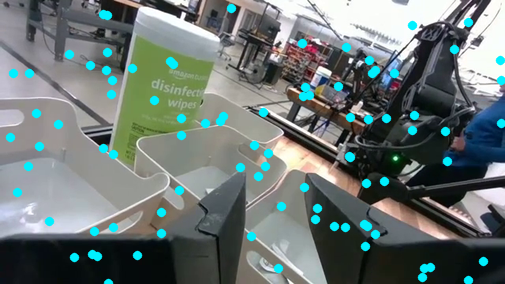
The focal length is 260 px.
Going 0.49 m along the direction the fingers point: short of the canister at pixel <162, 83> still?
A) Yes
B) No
B)
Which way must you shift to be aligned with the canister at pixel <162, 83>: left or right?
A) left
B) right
A)
